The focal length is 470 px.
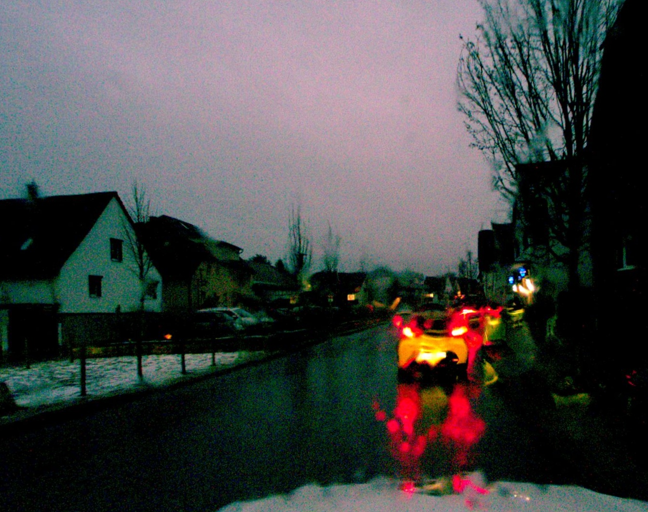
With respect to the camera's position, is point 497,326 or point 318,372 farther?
point 497,326

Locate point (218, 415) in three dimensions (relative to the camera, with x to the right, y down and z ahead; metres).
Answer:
(-1.47, 2.34, 7.21)

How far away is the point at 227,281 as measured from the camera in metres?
53.2

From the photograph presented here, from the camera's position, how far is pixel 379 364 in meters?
12.1

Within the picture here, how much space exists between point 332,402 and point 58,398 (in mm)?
4690

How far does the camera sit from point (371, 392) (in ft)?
27.1

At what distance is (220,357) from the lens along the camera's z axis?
1543 centimetres

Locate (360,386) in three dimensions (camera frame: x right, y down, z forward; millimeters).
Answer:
(747, 2518, 8999)

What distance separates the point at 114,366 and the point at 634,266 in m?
15.4

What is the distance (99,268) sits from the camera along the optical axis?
32364 millimetres

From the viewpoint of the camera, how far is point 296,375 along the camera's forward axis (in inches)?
418

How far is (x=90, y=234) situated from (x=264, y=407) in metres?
27.7

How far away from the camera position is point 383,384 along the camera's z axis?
9.01 meters

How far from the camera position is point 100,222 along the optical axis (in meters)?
32.9

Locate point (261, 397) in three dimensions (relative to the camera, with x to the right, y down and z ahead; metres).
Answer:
(-1.01, 2.42, 8.29)

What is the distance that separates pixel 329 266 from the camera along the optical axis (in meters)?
30.4

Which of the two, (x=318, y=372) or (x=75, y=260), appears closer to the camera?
(x=318, y=372)

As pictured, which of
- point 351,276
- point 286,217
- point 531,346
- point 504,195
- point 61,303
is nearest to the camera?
point 504,195

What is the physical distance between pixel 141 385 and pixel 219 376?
169 cm

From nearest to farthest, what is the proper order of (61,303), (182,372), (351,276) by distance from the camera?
(182,372)
(61,303)
(351,276)

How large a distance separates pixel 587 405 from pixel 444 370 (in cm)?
423

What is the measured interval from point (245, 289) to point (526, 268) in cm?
3925

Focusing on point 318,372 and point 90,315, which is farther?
point 90,315
